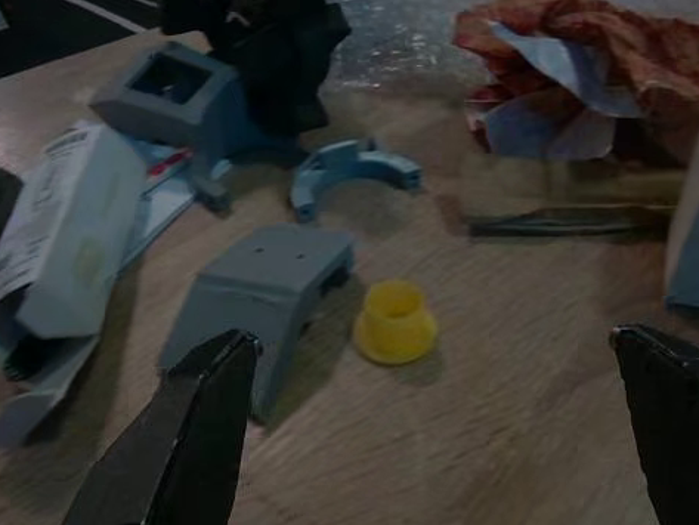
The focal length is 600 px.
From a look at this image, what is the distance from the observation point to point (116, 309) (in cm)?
24.3

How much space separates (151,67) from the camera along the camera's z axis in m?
0.317

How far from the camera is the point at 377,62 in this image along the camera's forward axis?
373 mm

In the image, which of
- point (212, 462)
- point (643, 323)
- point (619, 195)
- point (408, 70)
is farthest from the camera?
point (408, 70)

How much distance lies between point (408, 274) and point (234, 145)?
12.4cm

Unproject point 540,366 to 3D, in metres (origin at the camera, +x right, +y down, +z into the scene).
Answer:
(0.066, 0.036, 0.205)

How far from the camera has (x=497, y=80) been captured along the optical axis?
13.33 inches

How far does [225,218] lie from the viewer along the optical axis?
0.934ft

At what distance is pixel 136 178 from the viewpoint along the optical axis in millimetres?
286

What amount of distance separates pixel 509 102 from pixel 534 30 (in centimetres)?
4.3

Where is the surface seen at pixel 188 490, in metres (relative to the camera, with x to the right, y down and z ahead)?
(-0.019, 0.027, 0.074)

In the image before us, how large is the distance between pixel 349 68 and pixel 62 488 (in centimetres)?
28.3

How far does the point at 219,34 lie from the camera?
0.307 metres

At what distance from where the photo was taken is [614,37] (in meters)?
0.253

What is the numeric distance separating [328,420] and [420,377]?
0.114 ft

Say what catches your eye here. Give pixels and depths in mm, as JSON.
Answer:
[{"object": "crumpled orange-red wrapper", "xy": [616, 70], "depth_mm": 251}, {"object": "small yellow cap", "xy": [395, 326], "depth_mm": 207}, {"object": "grey block", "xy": [263, 287], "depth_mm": 217}]

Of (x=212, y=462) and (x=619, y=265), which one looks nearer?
(x=212, y=462)

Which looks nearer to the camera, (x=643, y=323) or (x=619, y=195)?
(x=643, y=323)
